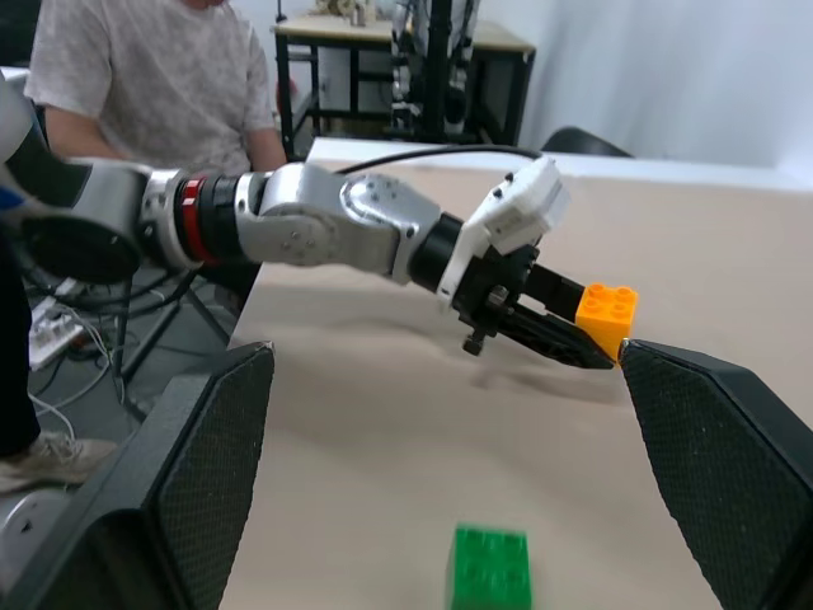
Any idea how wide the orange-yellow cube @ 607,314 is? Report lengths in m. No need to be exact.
0.03 m

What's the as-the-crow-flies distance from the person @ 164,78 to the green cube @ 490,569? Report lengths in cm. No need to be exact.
~105 cm

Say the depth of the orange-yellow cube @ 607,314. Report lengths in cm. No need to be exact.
It's roughly 32 cm from the lens.

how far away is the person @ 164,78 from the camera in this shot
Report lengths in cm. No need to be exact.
Around 95 cm.

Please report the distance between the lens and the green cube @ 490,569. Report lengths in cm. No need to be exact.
It's 19 cm away.

